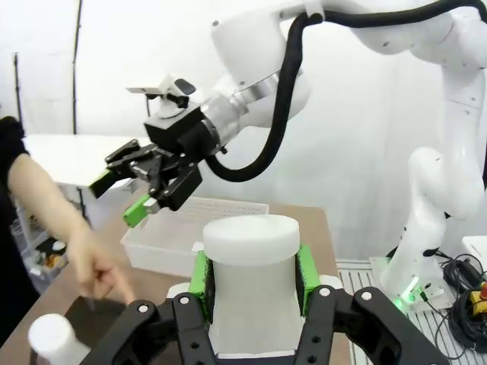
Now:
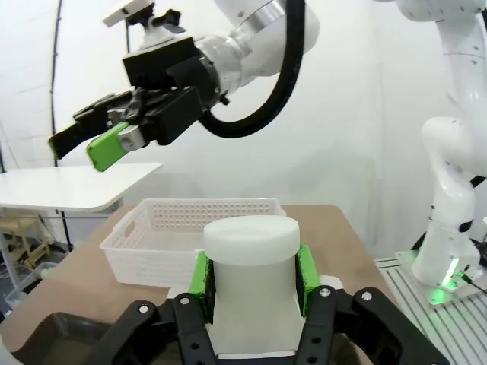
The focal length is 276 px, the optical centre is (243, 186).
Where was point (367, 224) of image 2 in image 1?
[362, 216]
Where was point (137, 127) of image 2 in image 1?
[156, 201]
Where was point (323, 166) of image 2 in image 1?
[326, 157]
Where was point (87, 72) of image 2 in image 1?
[109, 45]
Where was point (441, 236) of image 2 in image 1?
[407, 256]
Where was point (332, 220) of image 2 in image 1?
[312, 227]
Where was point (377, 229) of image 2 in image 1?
[370, 222]
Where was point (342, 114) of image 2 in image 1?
[351, 111]
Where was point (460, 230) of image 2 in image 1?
[424, 254]
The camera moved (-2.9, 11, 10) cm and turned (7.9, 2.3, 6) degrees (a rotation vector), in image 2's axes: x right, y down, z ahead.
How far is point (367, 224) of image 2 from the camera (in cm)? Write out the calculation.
Match in image 1: (362, 216)
Lens distortion: too large to triangulate
Depth ≈ 151.8 cm
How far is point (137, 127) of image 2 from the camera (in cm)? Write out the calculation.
Match in image 1: (156, 201)
Lens distortion: too large to triangulate
Depth ≈ 18.5 cm
